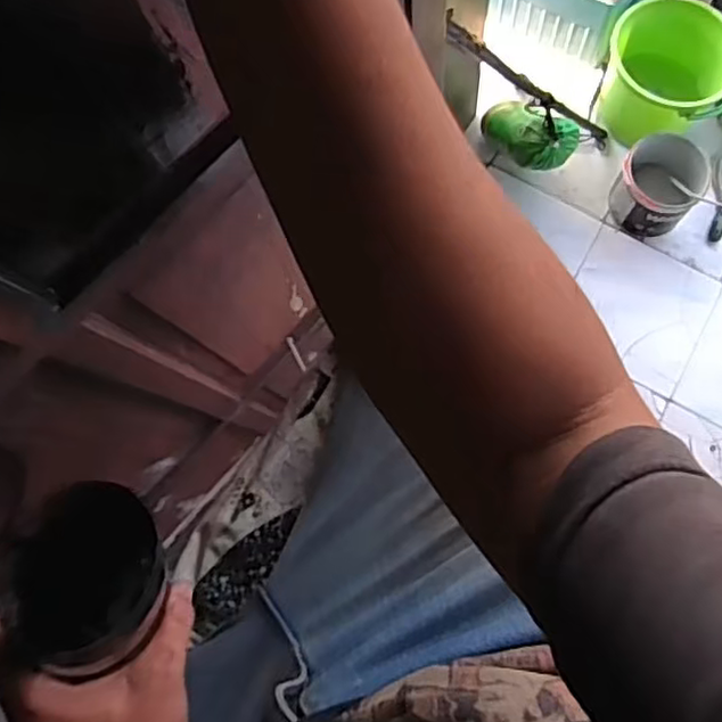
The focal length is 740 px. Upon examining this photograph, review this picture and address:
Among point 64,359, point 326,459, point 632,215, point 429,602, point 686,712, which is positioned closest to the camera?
point 686,712

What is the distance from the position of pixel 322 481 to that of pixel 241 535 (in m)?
0.084

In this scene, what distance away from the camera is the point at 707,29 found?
1431mm

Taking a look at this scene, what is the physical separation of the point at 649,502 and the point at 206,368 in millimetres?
718

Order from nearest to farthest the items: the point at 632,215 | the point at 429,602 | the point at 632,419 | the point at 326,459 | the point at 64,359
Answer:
the point at 632,419, the point at 429,602, the point at 326,459, the point at 64,359, the point at 632,215

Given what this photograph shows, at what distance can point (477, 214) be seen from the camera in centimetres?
21.8

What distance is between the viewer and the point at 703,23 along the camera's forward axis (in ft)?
4.697

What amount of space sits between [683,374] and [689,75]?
0.663 meters

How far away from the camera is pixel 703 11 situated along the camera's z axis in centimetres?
141.9

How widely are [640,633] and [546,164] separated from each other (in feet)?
4.338

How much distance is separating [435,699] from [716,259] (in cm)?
150.7

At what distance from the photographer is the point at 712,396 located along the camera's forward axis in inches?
59.96

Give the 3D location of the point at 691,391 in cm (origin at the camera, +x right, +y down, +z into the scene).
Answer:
(71.5, 6.3, 153.0)

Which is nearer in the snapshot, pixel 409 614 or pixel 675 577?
pixel 675 577

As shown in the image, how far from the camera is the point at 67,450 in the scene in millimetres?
777

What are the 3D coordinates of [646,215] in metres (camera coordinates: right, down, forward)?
(0.610, -0.310, 1.485)

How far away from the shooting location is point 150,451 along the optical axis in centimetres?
97.6

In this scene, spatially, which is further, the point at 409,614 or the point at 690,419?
the point at 690,419

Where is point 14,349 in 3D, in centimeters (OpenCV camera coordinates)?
(-24.4, -1.2, 55.9)

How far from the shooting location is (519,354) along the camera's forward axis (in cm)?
23.0

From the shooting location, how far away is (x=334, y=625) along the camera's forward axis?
0.462 meters

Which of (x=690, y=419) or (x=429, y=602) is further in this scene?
(x=690, y=419)

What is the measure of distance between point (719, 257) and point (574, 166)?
39.4cm
